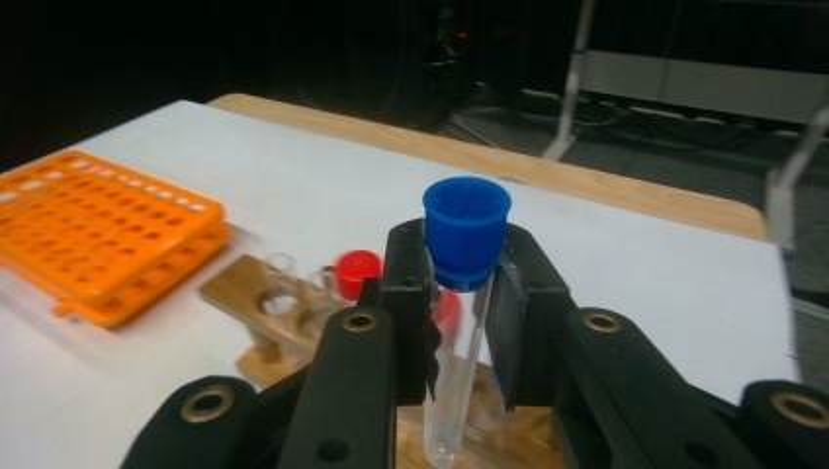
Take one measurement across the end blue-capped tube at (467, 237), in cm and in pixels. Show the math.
Real span ≈ 2.1 cm
Opposite edges: (467, 176), (467, 290)
Apparent span = 290 − 176 = 114 px
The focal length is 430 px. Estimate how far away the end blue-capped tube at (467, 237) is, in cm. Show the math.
Distance = focal length × real span ÷ apparent span = 430 × 2.1 ÷ 114 = 7.9 cm
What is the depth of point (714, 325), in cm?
29.9
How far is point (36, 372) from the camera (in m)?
0.295
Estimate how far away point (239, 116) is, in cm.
62.6
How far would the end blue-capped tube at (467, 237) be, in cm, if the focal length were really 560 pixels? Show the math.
Distance = focal length × real span ÷ apparent span = 560 × 2.1 ÷ 114 = 10.3 cm
